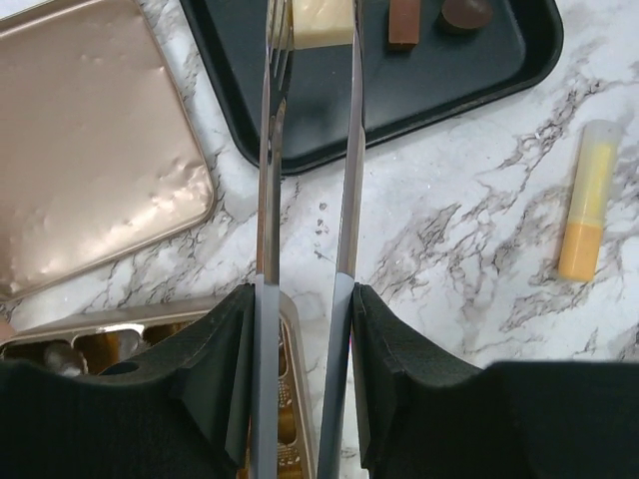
With x increasing rightward, is the step dx from the yellow tube to the image centre positive?
1. yes
2. no
Answer: 2
After a horizontal flip (left swapped with right), which half of the image would the part of the gold tin located at x=105, y=175 be in, right or left?
1. left
2. right
Answer: 2
